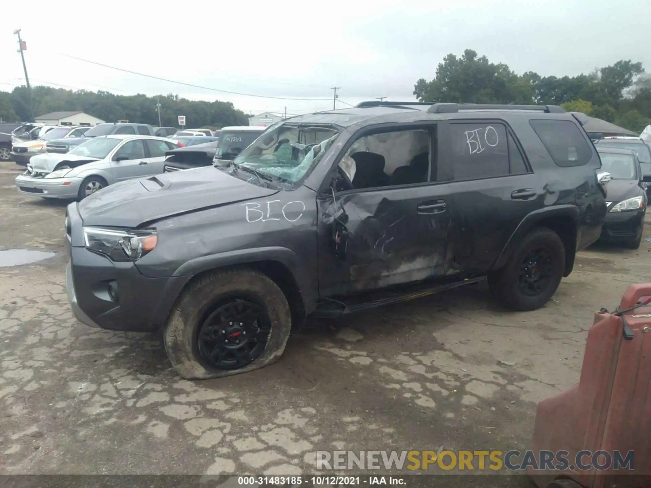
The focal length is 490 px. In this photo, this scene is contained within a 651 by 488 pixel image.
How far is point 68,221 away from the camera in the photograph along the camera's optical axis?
3682 mm

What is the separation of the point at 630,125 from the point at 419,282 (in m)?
50.9

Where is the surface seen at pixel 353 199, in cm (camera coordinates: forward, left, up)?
(375, -21, 34)

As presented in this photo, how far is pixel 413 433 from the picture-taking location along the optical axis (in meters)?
3.05

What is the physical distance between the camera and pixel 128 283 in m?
3.16

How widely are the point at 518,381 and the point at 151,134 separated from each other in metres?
15.8

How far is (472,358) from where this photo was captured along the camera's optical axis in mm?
4051

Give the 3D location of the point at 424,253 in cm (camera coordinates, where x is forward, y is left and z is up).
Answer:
(409, -82, -8)

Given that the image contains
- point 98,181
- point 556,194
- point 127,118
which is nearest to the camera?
point 556,194

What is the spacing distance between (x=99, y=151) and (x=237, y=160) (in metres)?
7.93

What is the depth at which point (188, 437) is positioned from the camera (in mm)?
2959

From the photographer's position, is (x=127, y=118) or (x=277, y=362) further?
(x=127, y=118)

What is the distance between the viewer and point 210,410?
3.22m

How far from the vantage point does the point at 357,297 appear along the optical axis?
4012 mm

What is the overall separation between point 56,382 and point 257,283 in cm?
160

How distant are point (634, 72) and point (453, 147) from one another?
76.9m

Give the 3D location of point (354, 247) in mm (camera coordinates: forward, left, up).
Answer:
(3729, -222, -29)

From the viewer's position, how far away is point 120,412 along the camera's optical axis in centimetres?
319

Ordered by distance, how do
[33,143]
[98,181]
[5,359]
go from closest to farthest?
[5,359] < [98,181] < [33,143]

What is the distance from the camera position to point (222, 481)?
8.58ft

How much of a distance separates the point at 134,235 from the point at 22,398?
53.3 inches

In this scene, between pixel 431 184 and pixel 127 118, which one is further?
pixel 127 118

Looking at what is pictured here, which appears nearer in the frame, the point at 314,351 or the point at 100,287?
the point at 100,287
